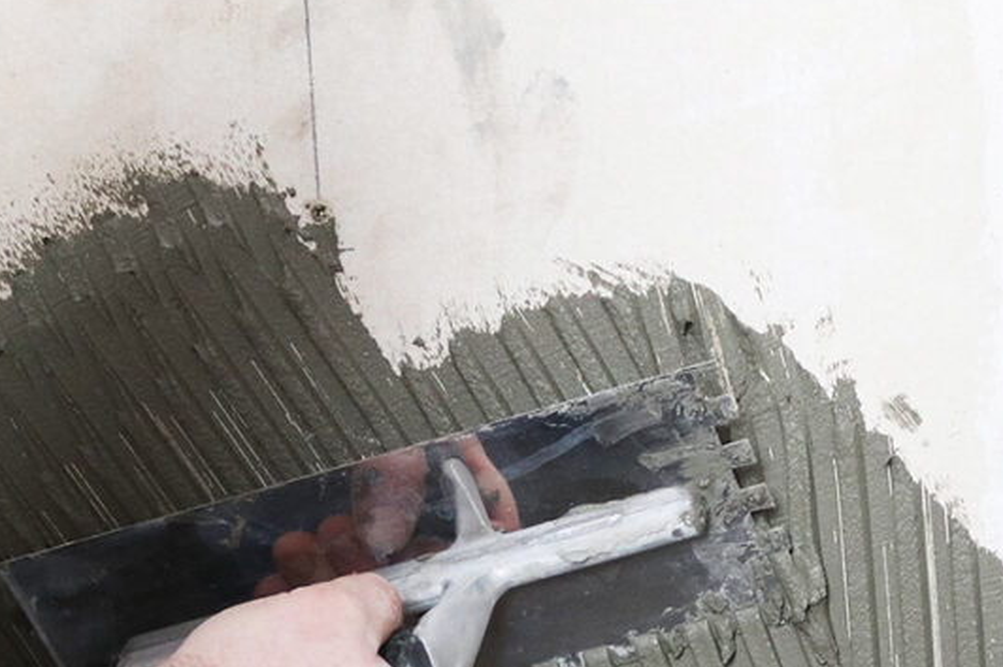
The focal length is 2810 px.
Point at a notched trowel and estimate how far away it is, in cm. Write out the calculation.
Pixel: (442, 543)
Endpoints: (25, 607), (766, 498)
Apparent span = sqrt((766 - 25)^2 + (607 - 498)^2) = 749 px
Real span: about 27.0 cm
Distance = focal length * real span / apparent span = 2810 * 27.0 / 749 = 101.3 cm
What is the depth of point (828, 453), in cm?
97.8
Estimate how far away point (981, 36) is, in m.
0.930
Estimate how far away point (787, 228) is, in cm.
96.4
